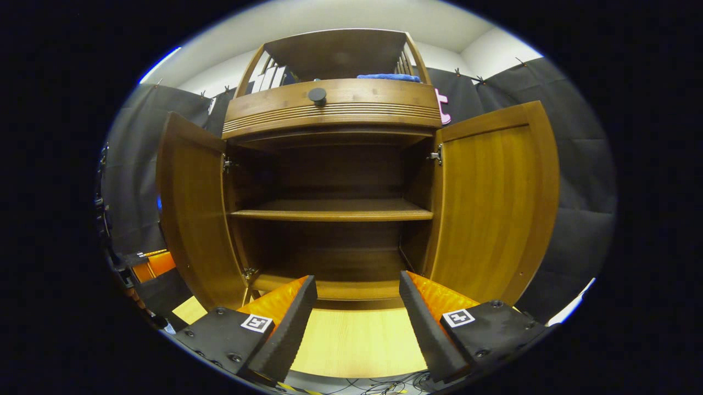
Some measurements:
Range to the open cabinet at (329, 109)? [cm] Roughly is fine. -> I'd estimate 36 centimeters.
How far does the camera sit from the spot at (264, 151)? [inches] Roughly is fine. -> I'd estimate 25 inches.
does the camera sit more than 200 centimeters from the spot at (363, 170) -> No.
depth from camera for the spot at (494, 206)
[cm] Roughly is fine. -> Roughly 22 centimeters.
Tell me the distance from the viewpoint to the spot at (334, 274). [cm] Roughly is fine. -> 64 centimeters or so.
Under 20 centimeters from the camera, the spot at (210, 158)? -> No.
